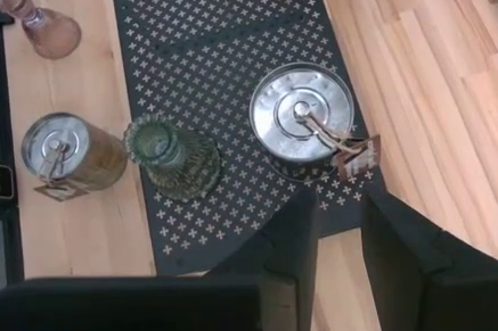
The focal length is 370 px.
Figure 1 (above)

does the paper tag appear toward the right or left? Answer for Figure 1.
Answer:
right
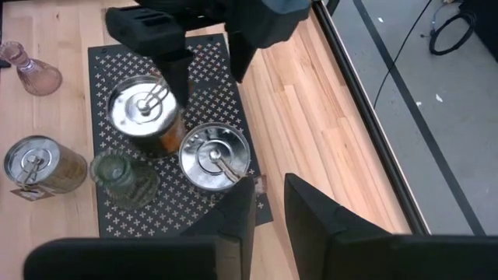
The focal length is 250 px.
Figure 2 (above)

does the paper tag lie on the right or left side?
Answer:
left
